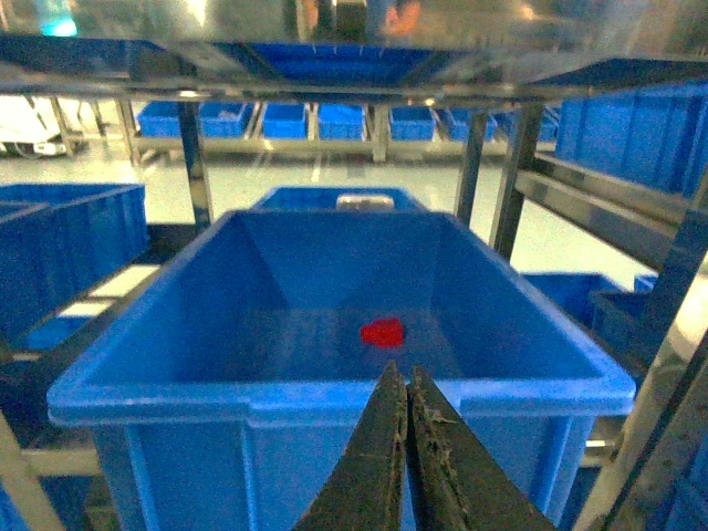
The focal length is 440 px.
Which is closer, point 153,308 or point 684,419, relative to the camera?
point 153,308

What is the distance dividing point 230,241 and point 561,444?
49.2 cm

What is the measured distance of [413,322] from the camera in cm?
71.4

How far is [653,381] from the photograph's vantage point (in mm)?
454

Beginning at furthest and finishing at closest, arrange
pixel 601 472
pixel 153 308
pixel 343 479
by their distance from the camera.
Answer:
pixel 601 472 → pixel 153 308 → pixel 343 479

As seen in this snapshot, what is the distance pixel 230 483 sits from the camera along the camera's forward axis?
277 millimetres

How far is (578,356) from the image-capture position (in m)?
0.314

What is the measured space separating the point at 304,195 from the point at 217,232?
565 millimetres

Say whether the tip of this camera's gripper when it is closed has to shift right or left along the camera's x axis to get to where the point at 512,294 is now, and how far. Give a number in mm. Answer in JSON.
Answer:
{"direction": "right", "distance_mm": 137}

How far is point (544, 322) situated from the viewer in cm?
36.7

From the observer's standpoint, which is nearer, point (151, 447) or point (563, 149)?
point (151, 447)

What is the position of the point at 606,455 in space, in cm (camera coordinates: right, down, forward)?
(27.8, 20.8, 50.5)

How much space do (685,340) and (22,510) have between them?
71.5 cm

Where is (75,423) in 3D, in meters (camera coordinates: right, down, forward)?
(-0.161, 0.083, 0.243)

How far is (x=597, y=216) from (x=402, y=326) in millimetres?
371

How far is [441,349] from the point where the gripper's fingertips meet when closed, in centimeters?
55.8

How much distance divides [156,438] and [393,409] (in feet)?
0.759

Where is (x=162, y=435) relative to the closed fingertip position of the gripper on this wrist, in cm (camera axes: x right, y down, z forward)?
(-12.8, 7.2, 15.6)

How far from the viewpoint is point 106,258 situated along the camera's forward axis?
923 mm

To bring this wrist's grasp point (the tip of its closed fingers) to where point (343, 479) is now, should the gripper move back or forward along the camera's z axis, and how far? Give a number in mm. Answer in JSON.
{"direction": "back", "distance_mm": 36}

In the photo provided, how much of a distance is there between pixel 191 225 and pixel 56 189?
0.328 meters

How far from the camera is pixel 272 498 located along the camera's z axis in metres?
0.280

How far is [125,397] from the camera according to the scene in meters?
0.246

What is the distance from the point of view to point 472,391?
0.855 ft

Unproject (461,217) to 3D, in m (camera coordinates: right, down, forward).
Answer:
(0.246, -0.144, 1.117)

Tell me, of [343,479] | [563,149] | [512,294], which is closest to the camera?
[343,479]

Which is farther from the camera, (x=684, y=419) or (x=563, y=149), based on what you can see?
(x=563, y=149)
